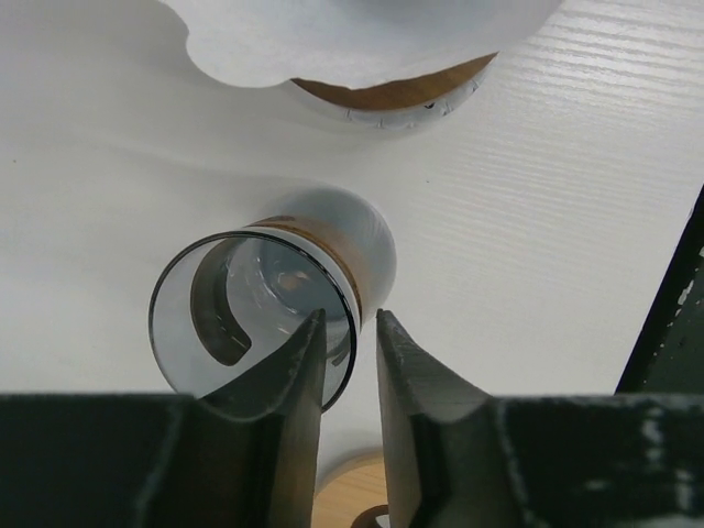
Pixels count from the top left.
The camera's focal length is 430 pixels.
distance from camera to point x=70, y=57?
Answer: 10.2 in
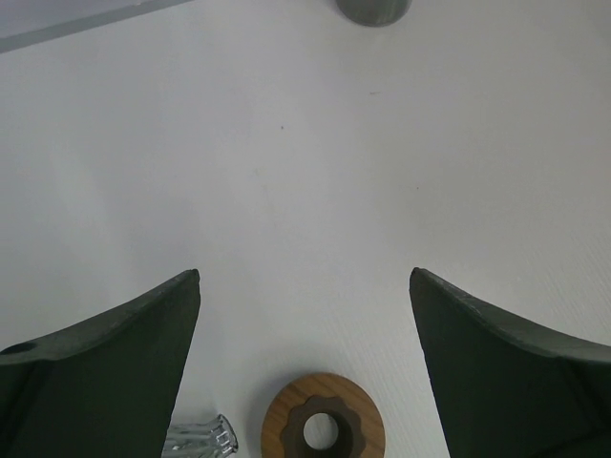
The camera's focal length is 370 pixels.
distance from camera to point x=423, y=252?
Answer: 14.2 in
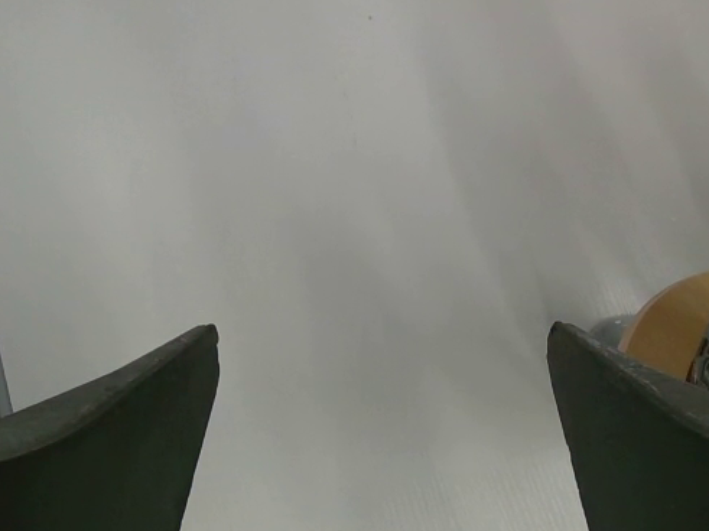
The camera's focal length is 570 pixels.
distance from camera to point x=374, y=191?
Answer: 16.6 in
